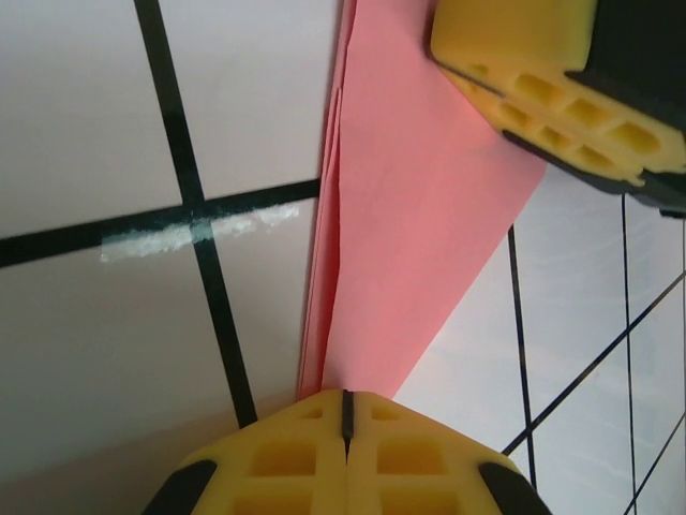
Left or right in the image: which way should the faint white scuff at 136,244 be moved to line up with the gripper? right
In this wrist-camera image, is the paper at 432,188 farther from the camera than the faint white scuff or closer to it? farther
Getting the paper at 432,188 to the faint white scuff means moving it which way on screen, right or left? left
